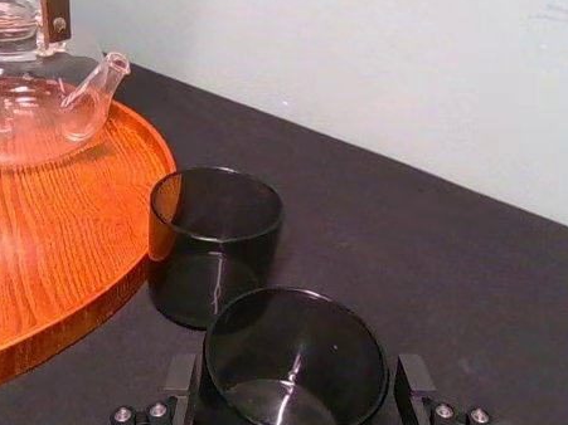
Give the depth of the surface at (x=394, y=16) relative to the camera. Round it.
Roughly 40 cm
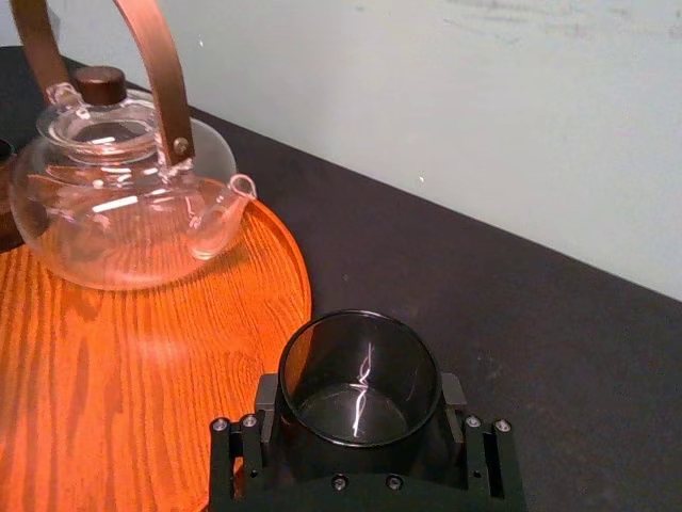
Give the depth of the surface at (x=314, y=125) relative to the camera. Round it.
Roughly 43 cm
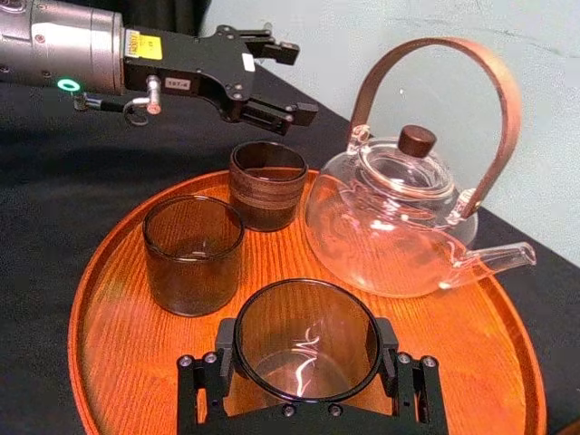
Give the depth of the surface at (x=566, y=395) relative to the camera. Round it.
Roughly 25 cm
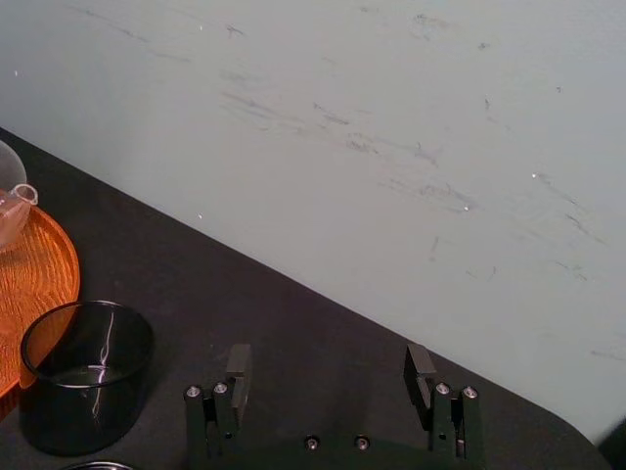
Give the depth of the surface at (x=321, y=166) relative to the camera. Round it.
Roughly 40 cm
